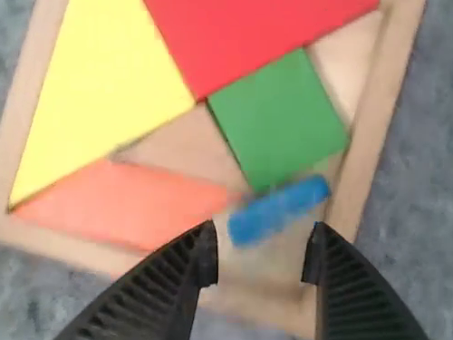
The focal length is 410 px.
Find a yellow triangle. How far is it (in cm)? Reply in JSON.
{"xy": [101, 89], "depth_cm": 14.8}
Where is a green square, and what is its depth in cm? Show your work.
Position in the image: (277, 116)
Edge pixels: (253, 73), (306, 172)
Size in pixels = √((306 - 253)² + (172 - 73)²) = 112 px
Real size ≈ 4.0 cm
Depth = focal length · real size / size in pixels = 410 · 4.0 / 112 = 14.6 cm
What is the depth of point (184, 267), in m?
0.106
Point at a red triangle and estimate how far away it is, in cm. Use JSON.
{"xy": [232, 12], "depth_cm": 14.6}
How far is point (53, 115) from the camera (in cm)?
14.8
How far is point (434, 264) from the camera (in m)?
0.149
